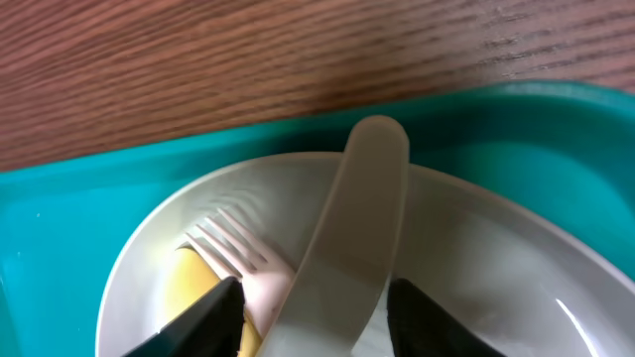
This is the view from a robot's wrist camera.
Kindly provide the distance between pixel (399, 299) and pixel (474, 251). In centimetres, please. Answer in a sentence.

The 3D distance between pixel (399, 299) and pixel (474, 251) comes to 2.4 cm.

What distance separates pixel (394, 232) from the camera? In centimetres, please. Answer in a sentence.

The estimated depth of pixel (394, 232) from the camera is 8.4 cm.

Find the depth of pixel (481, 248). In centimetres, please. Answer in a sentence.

Pixel (481, 248) lies at roughly 8.6 cm from the camera.

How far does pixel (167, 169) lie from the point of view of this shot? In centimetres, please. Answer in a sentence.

The z-distance from the camera to pixel (167, 169) is 11.6 cm.

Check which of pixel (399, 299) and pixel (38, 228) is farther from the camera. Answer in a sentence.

As for pixel (399, 299) and pixel (38, 228), the farther away is pixel (38, 228).

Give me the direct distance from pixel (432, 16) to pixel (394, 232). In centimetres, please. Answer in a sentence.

Taking depth into account, pixel (432, 16) and pixel (394, 232) are 6.0 cm apart.

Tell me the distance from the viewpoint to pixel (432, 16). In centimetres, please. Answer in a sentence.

Seen from the camera, pixel (432, 16) lies at a depth of 8.8 cm.

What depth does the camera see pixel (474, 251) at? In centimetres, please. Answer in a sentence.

The estimated depth of pixel (474, 251) from the camera is 8.7 cm.

